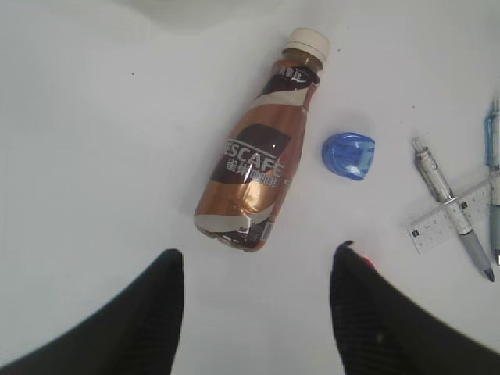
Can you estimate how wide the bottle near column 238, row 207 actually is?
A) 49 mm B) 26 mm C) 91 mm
A
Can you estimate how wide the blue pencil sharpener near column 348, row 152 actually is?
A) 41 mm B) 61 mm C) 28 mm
A
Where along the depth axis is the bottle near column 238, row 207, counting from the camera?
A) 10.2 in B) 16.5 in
A
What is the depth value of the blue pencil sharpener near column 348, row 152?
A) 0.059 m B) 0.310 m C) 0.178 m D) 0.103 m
B
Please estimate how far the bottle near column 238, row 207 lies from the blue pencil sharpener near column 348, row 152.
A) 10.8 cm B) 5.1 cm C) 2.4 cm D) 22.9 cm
A
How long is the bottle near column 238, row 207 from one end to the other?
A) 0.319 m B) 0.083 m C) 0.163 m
C
